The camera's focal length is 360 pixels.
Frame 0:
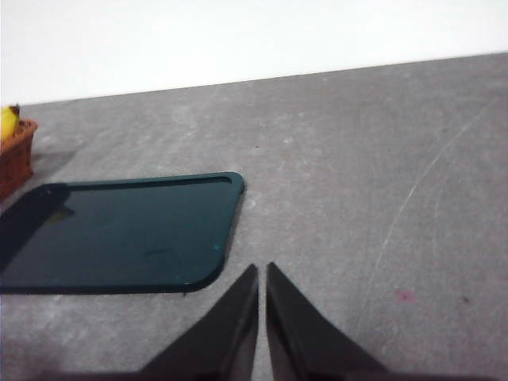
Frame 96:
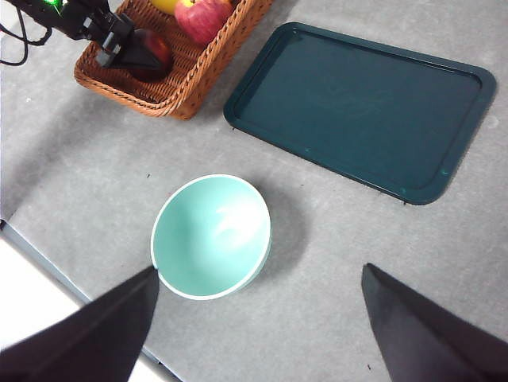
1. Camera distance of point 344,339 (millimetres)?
318 mm
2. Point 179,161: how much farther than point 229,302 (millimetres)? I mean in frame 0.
373 mm
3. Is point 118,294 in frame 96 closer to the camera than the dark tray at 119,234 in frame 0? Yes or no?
yes
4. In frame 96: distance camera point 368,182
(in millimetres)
360 mm
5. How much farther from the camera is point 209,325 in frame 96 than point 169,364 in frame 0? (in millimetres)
288 mm
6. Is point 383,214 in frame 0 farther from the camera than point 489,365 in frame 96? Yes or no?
yes
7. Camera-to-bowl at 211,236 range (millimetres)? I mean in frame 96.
391 mm
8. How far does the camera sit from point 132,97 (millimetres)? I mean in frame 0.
725 mm
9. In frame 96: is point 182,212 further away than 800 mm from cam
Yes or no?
no
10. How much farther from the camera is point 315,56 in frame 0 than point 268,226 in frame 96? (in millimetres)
342 mm
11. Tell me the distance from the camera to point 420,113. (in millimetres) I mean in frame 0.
479 mm
